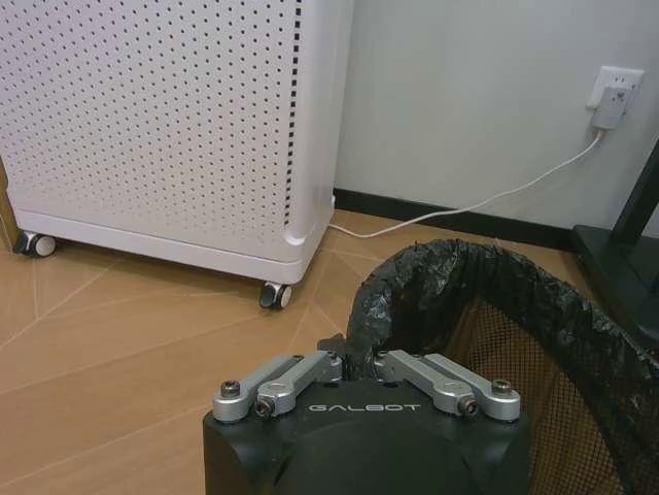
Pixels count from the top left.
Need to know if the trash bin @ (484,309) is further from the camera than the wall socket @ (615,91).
no
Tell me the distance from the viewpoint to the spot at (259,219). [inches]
25.6 in
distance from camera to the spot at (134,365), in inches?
23.1 in
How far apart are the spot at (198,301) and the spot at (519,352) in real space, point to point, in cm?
58.0 cm
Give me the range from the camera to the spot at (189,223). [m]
0.679 m
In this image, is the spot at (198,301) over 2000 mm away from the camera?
no
